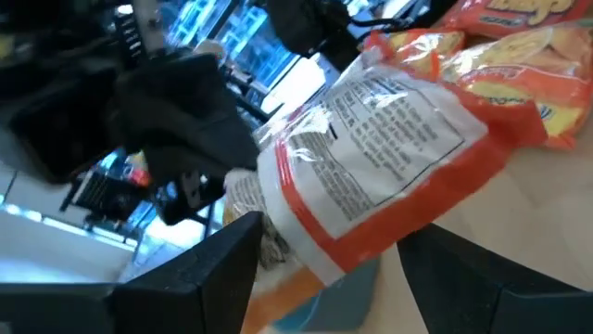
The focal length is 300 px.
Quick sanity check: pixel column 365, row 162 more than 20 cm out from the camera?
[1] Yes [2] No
2
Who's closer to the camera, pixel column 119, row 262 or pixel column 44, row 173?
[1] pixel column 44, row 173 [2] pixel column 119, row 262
1
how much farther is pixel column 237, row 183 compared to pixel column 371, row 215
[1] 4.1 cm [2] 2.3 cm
1
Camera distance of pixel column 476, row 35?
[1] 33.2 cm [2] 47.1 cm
1
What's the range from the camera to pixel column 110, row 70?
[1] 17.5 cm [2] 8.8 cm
1
